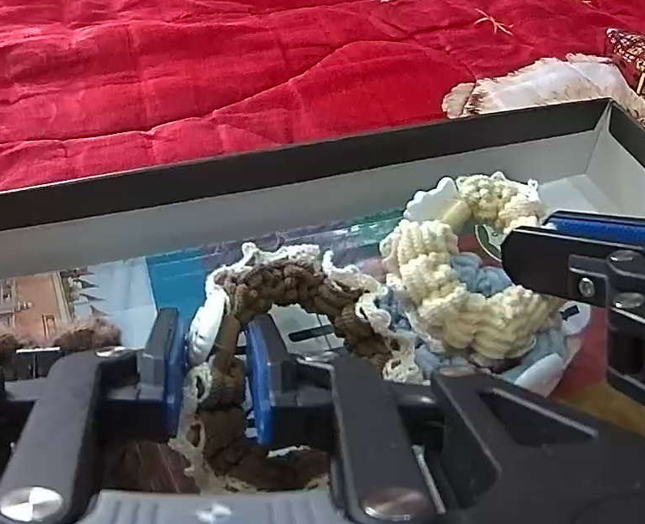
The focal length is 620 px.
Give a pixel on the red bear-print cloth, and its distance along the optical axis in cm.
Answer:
[140,62], 30.5 cm

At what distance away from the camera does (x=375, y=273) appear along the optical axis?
208mm

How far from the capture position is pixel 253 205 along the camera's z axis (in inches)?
8.26

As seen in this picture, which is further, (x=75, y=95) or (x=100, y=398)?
(x=75, y=95)

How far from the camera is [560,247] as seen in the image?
0.525 ft

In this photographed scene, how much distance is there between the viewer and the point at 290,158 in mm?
207

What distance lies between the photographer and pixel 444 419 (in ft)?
0.30

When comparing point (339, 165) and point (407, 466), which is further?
point (339, 165)

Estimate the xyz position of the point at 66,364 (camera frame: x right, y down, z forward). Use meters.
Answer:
(-0.040, 0.017, 0.093)

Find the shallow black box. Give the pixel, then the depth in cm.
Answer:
(190, 192), 19.9 cm

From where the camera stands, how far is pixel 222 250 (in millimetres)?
209

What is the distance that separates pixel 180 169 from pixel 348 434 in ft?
0.44

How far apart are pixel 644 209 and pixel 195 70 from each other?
0.742 ft

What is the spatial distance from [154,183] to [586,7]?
0.37 m

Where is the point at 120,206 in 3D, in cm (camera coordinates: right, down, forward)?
(-6.5, -1.7, 19.2)

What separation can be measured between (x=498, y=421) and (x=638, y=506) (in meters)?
0.03

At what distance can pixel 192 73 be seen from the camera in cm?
30.0

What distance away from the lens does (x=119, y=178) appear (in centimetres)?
18.8
